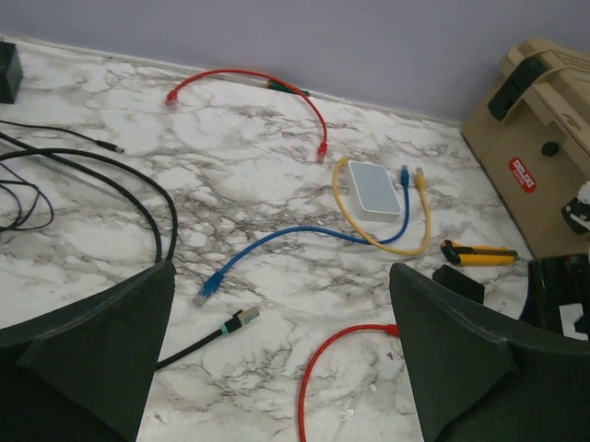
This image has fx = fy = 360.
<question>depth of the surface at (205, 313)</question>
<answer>Approximately 38.5 cm.</answer>
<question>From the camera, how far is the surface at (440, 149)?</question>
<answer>Approximately 73.1 cm.</answer>
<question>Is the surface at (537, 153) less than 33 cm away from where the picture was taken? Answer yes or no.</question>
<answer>No.</answer>
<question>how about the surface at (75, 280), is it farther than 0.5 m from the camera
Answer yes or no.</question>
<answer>No.</answer>
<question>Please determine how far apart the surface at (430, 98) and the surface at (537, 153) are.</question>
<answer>Approximately 25.8 cm.</answer>
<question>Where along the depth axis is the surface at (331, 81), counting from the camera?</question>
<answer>Approximately 71.4 cm.</answer>
